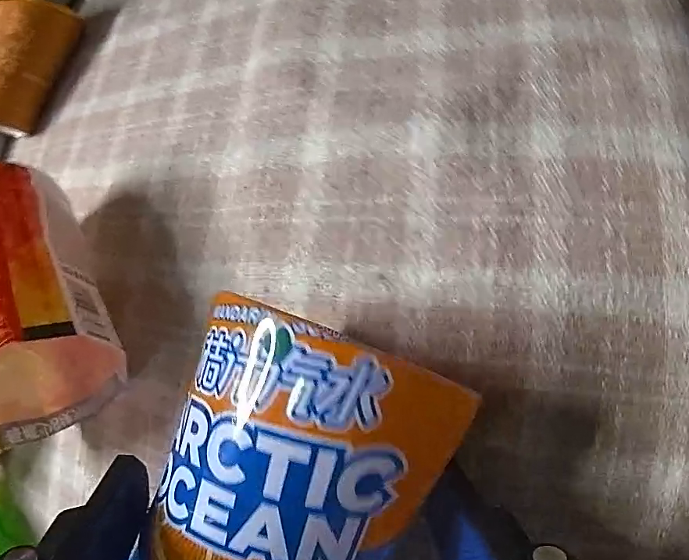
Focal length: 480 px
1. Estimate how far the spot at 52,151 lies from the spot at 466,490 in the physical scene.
10.9 inches
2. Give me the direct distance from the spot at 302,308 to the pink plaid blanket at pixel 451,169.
2.5 inches
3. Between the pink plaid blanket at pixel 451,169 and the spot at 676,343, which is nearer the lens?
the spot at 676,343
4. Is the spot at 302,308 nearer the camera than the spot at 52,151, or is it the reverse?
the spot at 302,308
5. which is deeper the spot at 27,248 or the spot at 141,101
the spot at 141,101
